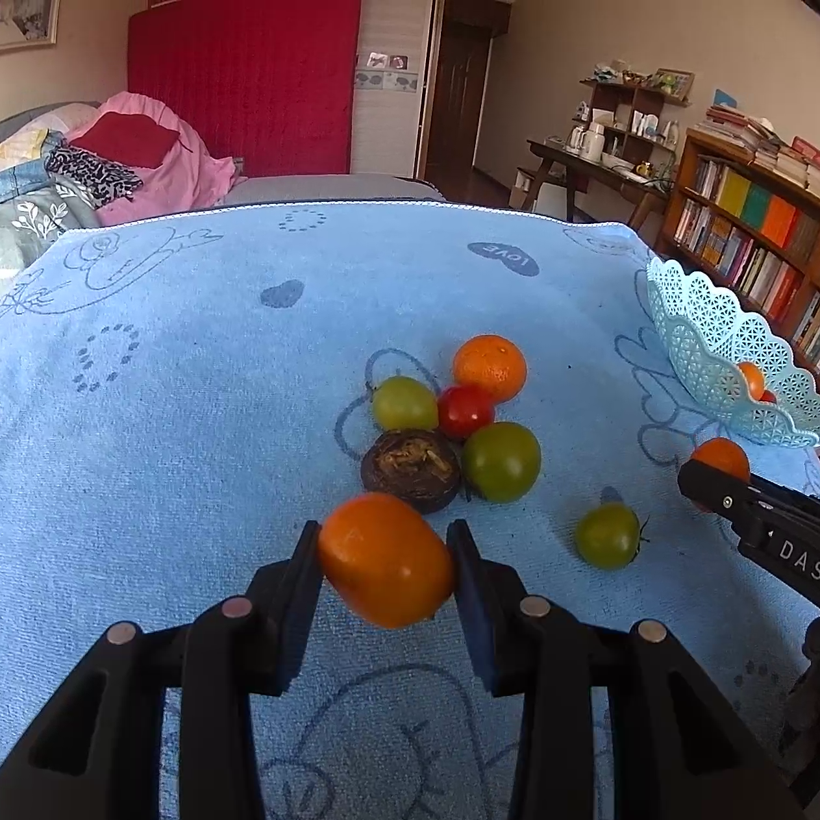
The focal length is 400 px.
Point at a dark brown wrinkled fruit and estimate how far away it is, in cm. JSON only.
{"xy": [413, 464], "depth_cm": 15.6}
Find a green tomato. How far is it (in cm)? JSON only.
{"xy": [504, 452], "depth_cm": 15.7}
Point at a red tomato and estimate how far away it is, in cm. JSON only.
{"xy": [463, 408], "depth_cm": 18.2}
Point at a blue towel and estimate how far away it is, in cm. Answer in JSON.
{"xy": [136, 435], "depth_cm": 17.3}
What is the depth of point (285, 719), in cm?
10.7
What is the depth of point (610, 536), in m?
0.141
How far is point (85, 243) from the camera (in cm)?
32.6
